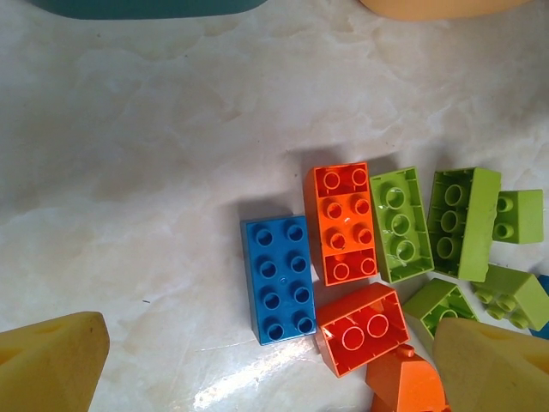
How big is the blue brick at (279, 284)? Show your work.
Real size ≈ 6.3 cm
Edge pixels: (272, 217), (286, 339)
Size in pixels = sqrt((286 - 272)^2 + (339 - 217)^2) = 123 px
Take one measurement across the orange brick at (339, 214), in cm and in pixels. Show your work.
Real size ≈ 6.3 cm
Edge pixels: (334, 166), (346, 282)
Size in pixels = sqrt((346 - 334)^2 + (282 - 166)^2) = 117 px
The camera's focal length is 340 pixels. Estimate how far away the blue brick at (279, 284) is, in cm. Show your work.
Distance from the camera = focal length * real size / size in pixels = 340 * 6.3 / 123 = 17.4 cm
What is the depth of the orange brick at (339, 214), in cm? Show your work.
Distance from the camera = focal length * real size / size in pixels = 340 * 6.3 / 117 = 18.3 cm
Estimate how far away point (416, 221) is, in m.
0.20
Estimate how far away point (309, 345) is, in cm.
19.9
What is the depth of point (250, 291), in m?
0.18
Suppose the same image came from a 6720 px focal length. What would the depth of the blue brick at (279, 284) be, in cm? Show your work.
Distance from the camera = focal length * real size / size in pixels = 6720 * 6.3 / 123 = 344.2 cm
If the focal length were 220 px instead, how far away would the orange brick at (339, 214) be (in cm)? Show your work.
Distance from the camera = focal length * real size / size in pixels = 220 * 6.3 / 117 = 11.8 cm
